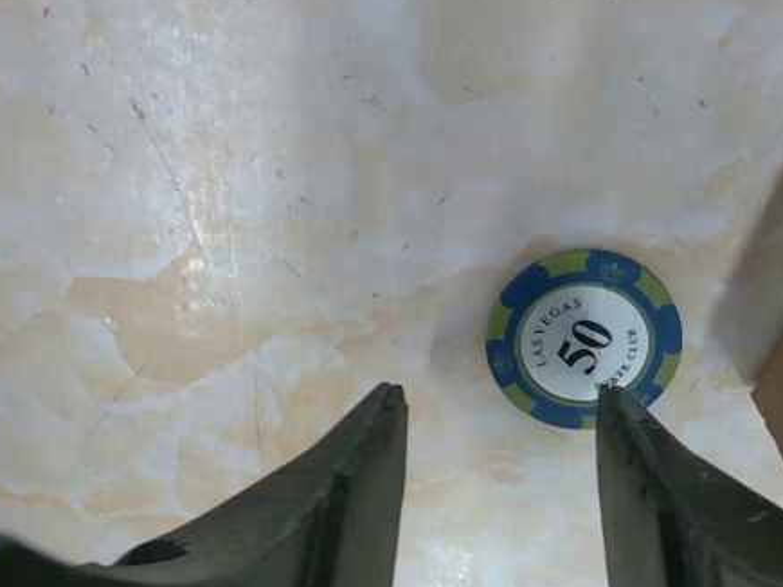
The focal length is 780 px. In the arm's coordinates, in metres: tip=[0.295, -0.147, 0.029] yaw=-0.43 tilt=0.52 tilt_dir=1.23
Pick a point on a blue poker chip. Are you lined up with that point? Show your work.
Blue poker chip: pixel (585, 334)
Where the gripper would land: (503, 376)
Offset right in the picture ≈ 0.016 m
Offset up in the picture ≈ 0.010 m
Picture right, in the arm's axes = (cos(yaw), sin(yaw)) = (cos(-0.43), sin(-0.43)) = (0.909, -0.417)
Picture up, in the arm's axes = (-sin(yaw), cos(yaw)) = (0.417, 0.909)
Move = offset right × picture right + offset up × picture up = 0.016 × (0.909, -0.417) + 0.010 × (0.417, 0.909) = (0.019, 0.002) m
Goal = tip + move = (0.295, -0.147) + (0.019, 0.002) = (0.314, -0.145) m
Length of the move = √(0.019² + 0.002²) = 0.019 m
Lined up (within 0.02 m)? 0.019 < 0.02, so yes
